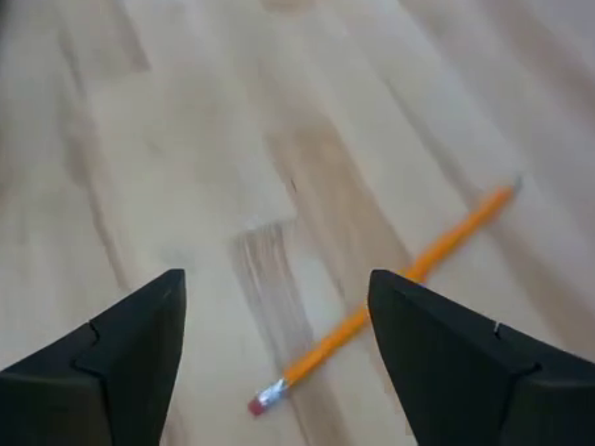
How far away from the fingertips is the orange pencil, in mm? No need to be exact. -> approximately 164 millimetres
